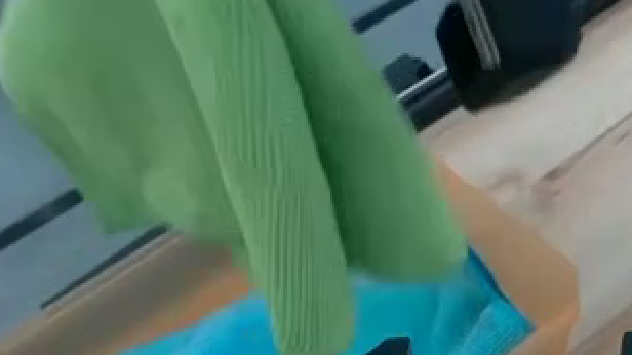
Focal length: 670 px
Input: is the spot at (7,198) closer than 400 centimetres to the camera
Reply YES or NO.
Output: YES
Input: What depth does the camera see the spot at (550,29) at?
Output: About 17.5 centimetres.
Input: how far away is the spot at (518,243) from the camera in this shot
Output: Roughly 31.9 centimetres from the viewpoint.
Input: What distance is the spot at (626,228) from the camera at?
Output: 36.5 centimetres or so.
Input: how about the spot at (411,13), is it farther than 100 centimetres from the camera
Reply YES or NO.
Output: YES
